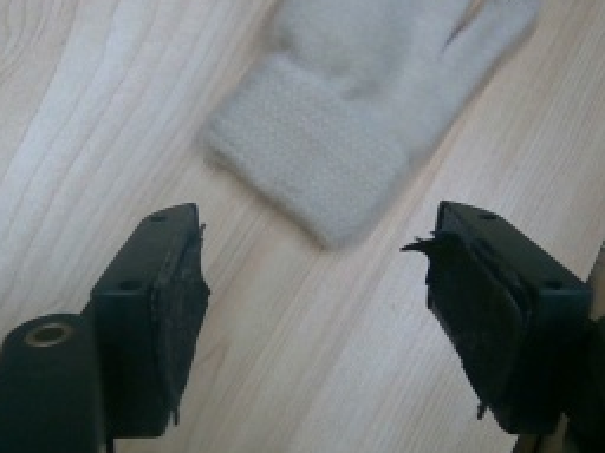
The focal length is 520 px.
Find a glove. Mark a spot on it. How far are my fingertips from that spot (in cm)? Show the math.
Where the fingertips would meet: at (329, 261), depth: about 11.2 cm
Glove: at (334, 116), depth: about 21.1 cm
Forward = object depth - fingertip depth = 21.1 - 11.2 = 9.9 cm
Right of the fingertips: about 1.1 cm
Down from the fingertips: about -5.8 cm
Distance = sqrt(forward^2 + right^2 + down^2) = sqrt(9.9^2 + 1.1^2 + (-5.8)^2) = 11.5 cm
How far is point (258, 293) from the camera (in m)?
0.210
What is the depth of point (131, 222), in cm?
20.8
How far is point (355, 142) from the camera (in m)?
0.214
